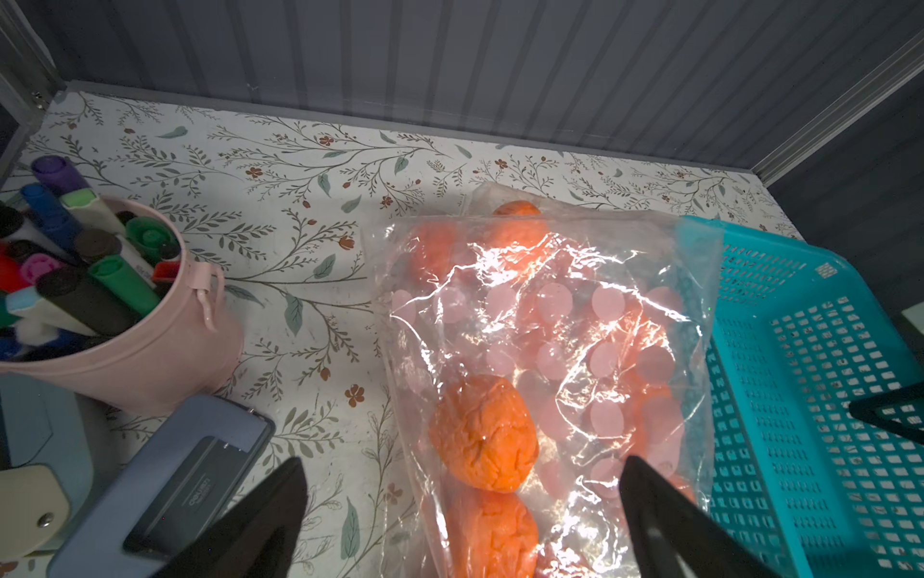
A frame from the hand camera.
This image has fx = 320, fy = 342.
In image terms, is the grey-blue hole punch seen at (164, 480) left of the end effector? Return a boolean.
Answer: True
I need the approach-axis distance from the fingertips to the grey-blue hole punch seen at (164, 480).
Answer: 0.060m.
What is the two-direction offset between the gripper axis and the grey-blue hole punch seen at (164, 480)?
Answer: Left by 0.175m and down by 0.092m.
